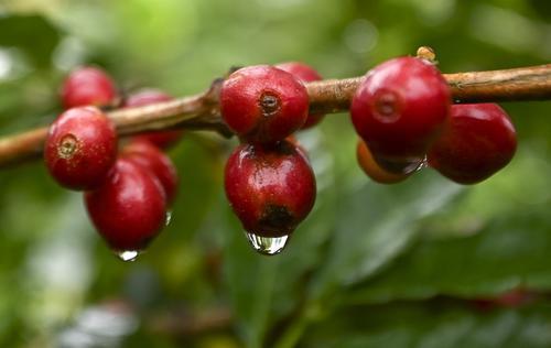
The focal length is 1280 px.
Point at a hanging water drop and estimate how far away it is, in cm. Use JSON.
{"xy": [267, 243], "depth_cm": 20.0}
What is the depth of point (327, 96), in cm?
18.6
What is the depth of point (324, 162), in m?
0.279
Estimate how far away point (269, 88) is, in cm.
18.5
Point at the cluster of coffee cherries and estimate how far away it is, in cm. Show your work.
Position in the image: (269, 148)
Edge pixels: (47, 167), (510, 121)
Apparent span = sqrt((510 - 47)^2 + (167 - 121)^2) = 465 px
Real span: about 6.8 cm
Distance from the camera = focal length * real span / apparent span = 1280 * 6.8 / 465 = 18.7 cm
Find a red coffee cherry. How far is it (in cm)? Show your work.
Position in the image: (401, 109)
Edge pixels: (379, 162), (421, 60)
Apparent span = sqrt((421 - 379)^2 + (162 - 60)^2) = 110 px
Real span: about 1.4 cm
Distance from the camera = focal length * real span / apparent span = 1280 * 1.4 / 110 = 16.3 cm
